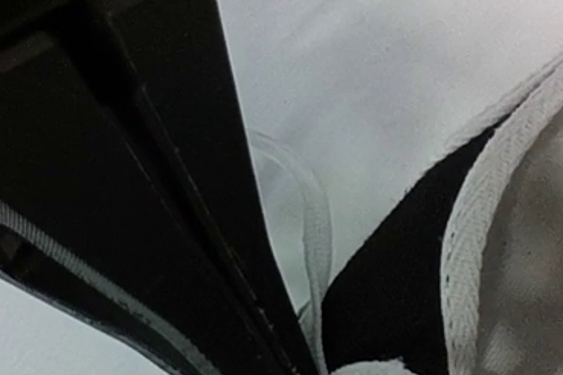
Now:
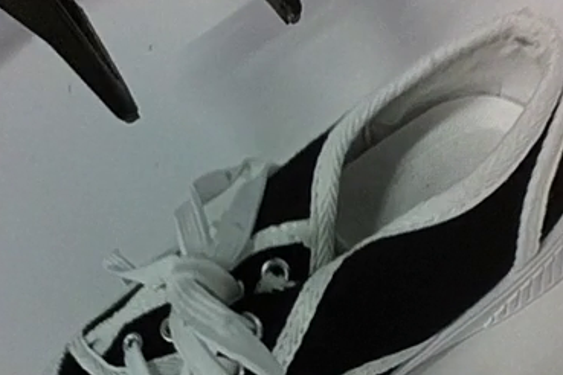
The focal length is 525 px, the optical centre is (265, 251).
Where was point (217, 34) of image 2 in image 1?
hidden
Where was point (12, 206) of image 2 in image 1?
out of view
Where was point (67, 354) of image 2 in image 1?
out of view
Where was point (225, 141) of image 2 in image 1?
hidden
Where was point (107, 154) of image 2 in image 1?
hidden
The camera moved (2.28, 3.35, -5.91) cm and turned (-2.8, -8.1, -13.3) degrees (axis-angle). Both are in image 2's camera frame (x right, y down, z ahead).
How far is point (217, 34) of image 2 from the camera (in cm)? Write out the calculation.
In image 1: hidden, so can't triangulate
Estimated depth ≈ 28.1 cm
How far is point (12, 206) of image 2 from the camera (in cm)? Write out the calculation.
In image 1: out of view, so can't triangulate
Estimated depth ≈ 28.4 cm
